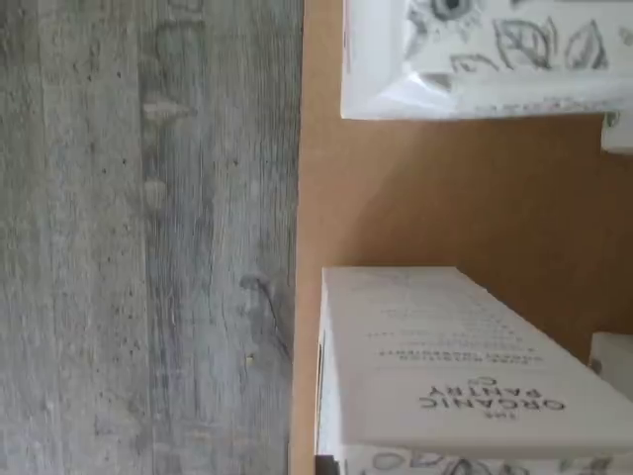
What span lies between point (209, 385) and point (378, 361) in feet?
0.806

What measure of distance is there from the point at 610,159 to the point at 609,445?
0.206 meters

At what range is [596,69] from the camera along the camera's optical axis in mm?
102

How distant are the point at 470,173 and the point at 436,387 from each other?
170mm

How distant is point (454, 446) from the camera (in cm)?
11.5

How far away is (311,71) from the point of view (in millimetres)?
282

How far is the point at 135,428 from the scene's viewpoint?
38.2 centimetres

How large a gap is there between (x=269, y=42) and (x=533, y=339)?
239 mm

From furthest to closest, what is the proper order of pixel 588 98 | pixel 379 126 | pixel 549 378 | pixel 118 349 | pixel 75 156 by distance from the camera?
1. pixel 118 349
2. pixel 75 156
3. pixel 379 126
4. pixel 549 378
5. pixel 588 98

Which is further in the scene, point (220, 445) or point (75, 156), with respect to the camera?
point (220, 445)

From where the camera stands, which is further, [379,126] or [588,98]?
[379,126]

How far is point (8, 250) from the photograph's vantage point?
0.357 m

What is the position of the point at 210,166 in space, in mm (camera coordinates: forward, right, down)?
(356, -69, -49)

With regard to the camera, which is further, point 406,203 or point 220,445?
point 220,445

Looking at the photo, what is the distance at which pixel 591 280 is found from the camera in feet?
0.979

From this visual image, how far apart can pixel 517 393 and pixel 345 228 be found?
165 mm

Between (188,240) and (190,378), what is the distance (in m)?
0.088

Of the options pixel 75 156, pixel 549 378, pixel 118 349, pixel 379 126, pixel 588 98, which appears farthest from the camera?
pixel 118 349

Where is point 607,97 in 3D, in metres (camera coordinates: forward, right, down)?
(0.119, 0.056, -0.030)

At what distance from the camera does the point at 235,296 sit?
0.371m

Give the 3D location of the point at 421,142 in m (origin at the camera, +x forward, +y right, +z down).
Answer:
(0.288, 0.047, -0.051)

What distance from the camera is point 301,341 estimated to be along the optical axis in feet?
1.002

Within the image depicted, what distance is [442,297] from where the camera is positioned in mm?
234
